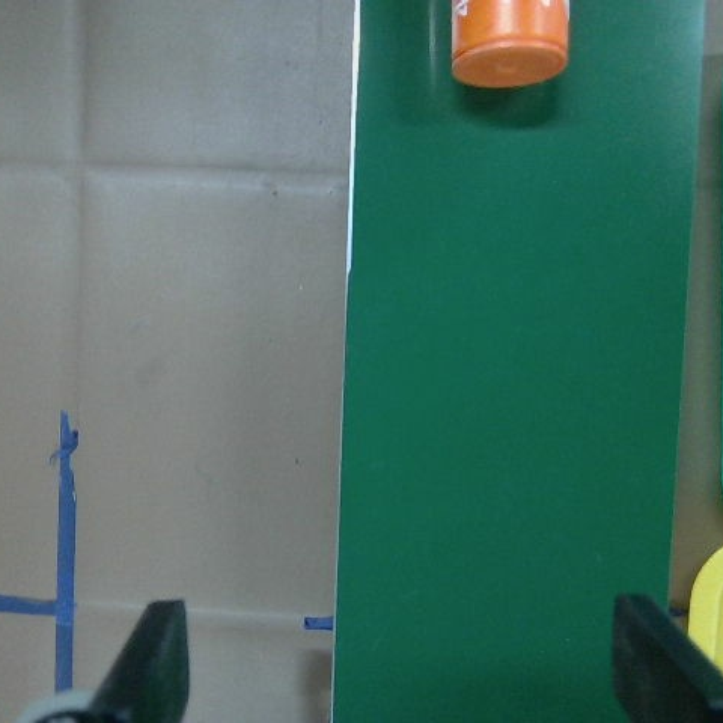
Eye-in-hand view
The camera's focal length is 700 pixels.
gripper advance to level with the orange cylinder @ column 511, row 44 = 120 millimetres
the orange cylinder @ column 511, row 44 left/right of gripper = Right
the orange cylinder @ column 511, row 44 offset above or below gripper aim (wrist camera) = Up: 169 millimetres
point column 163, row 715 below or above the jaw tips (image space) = Below
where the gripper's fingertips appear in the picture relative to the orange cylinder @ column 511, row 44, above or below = Below
